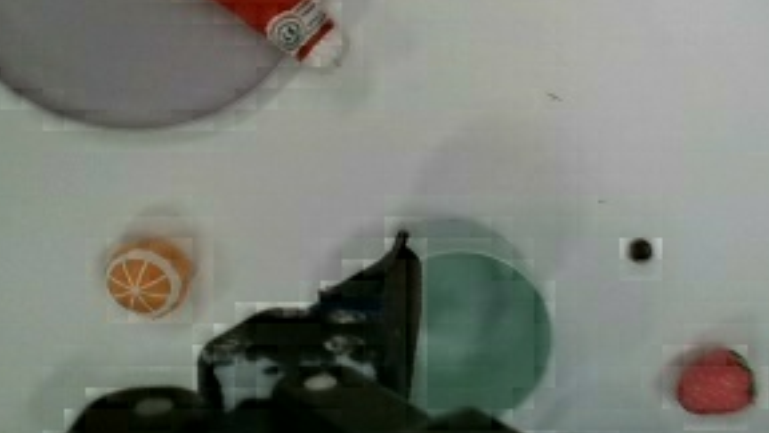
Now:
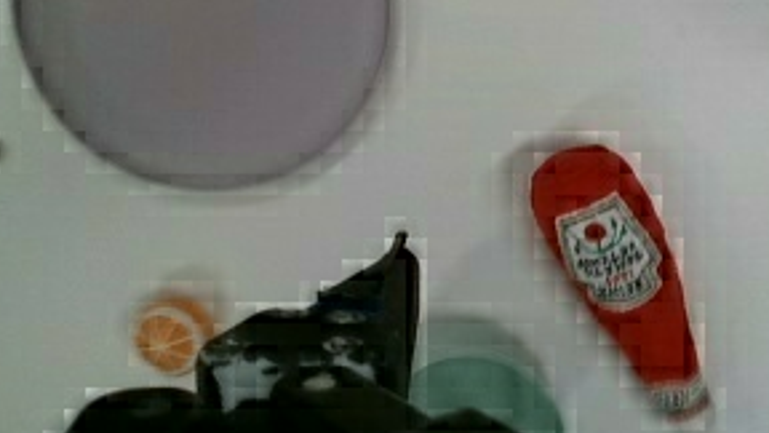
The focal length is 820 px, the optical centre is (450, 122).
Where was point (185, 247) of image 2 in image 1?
hidden
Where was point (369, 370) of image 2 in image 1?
on the gripper
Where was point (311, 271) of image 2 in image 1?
hidden
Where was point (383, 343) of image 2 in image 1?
on the gripper
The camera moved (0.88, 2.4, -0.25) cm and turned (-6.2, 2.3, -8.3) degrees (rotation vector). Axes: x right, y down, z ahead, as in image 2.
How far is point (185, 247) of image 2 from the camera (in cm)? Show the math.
Match in image 1: hidden, so can't triangulate
Depth ≈ 54.0 cm
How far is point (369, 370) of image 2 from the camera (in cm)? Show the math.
Match in image 1: it moves with the camera, so can't triangulate
Depth ≈ 11.0 cm
